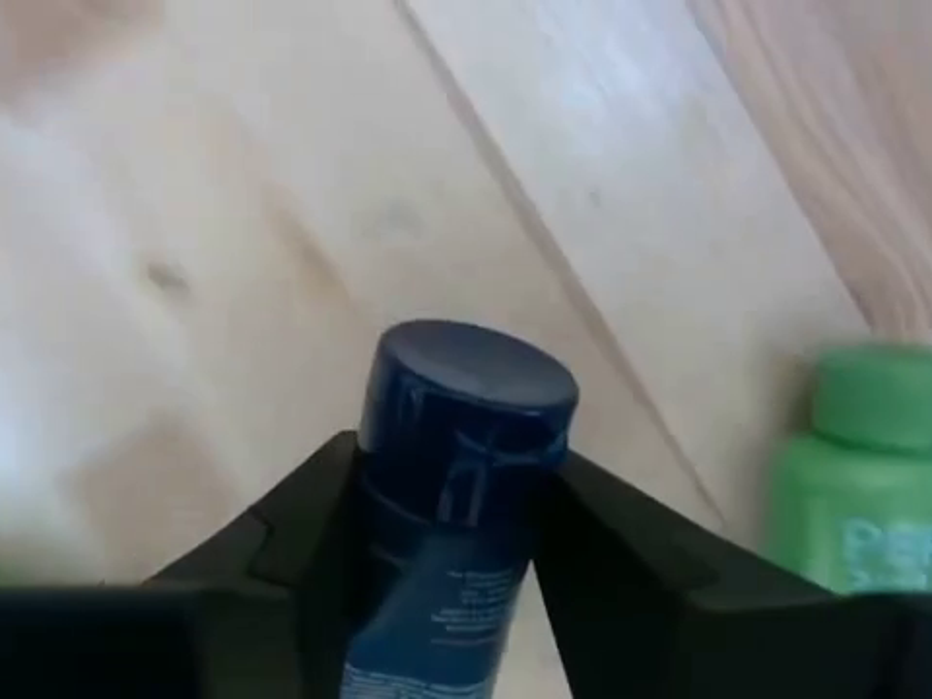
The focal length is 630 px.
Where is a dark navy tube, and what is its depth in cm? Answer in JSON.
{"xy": [472, 397], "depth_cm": 8.1}
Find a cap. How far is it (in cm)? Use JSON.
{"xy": [892, 404], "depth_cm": 10.8}
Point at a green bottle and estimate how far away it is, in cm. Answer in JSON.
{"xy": [886, 488], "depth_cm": 10.8}
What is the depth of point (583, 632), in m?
0.080
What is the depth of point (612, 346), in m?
0.134
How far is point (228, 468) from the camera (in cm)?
15.2
